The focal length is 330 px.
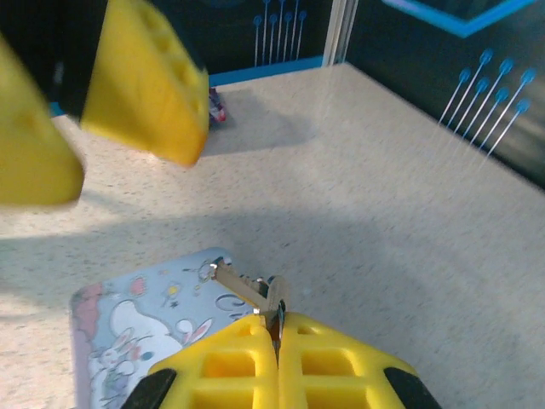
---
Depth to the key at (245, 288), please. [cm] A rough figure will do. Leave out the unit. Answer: 9
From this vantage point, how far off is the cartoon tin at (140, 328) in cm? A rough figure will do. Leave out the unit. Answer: 24
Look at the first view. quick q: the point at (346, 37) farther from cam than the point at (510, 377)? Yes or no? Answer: yes
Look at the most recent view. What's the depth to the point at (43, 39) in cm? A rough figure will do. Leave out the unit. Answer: 12
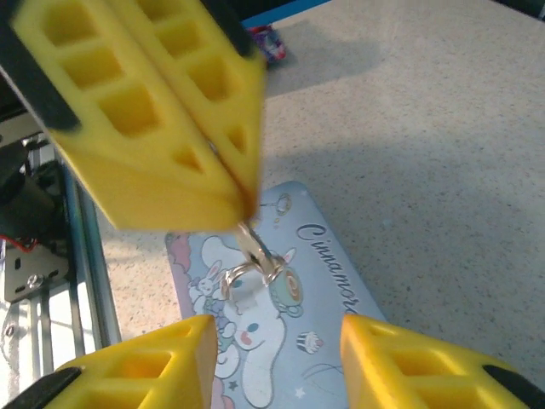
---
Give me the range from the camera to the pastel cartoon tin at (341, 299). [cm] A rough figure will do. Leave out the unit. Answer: 23
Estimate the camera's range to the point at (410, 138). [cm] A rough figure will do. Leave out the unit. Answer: 40
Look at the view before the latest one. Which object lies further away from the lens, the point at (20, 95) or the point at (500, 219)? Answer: point at (500, 219)
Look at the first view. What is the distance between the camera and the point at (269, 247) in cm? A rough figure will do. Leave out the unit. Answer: 39
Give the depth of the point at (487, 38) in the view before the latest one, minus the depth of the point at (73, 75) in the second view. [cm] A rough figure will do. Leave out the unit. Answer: 46
